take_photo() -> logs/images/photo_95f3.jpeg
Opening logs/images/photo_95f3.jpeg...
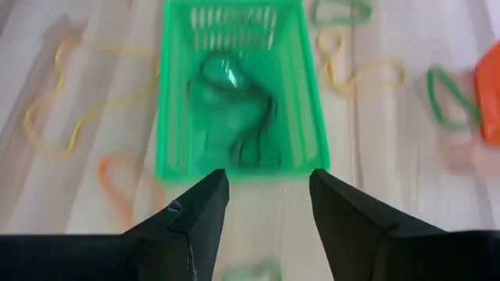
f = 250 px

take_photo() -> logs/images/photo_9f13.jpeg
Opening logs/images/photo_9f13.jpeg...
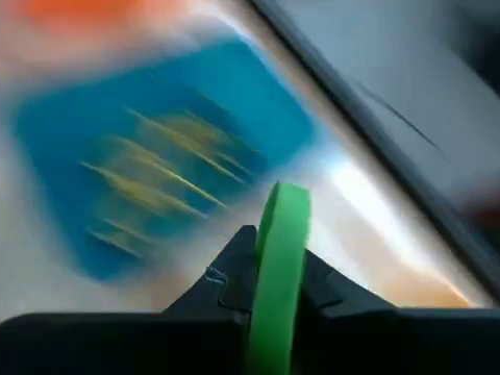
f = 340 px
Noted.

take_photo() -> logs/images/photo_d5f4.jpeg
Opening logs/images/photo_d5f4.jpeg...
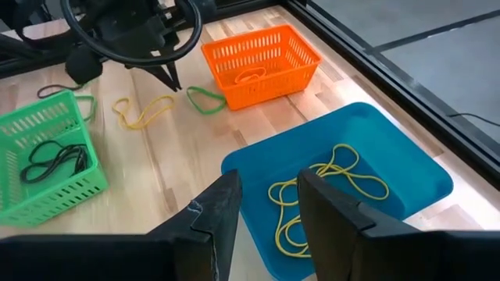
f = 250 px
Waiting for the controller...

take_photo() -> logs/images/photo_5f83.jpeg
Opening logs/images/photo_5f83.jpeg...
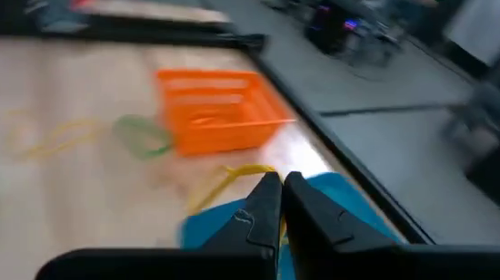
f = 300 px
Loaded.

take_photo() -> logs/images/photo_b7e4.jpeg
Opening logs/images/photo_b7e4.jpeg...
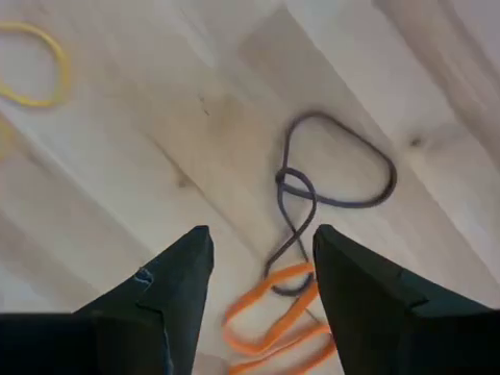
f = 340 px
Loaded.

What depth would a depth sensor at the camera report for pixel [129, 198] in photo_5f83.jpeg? Around 29.3 centimeters.
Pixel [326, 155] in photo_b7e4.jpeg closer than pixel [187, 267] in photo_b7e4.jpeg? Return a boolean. False
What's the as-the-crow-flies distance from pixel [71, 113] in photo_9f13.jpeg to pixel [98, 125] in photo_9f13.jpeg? Around 2.6 centimeters.
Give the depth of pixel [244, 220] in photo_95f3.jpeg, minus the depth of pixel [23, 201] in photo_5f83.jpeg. -5.3 centimeters.
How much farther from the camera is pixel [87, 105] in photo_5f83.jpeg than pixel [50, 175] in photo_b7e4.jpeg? 19.3 centimeters.
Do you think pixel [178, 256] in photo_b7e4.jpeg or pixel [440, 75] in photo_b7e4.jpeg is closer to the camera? Pixel [178, 256] in photo_b7e4.jpeg.
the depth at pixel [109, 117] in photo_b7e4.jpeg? Around 16.4 centimeters.
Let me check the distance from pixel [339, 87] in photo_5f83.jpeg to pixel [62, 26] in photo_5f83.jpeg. Around 251.0 centimeters.
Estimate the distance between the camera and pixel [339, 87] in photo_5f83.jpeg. Around 267.4 centimeters.
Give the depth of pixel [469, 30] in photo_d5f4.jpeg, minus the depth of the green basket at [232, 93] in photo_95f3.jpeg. 169.6 centimeters.
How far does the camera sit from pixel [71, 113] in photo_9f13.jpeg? Around 21.8 centimeters.
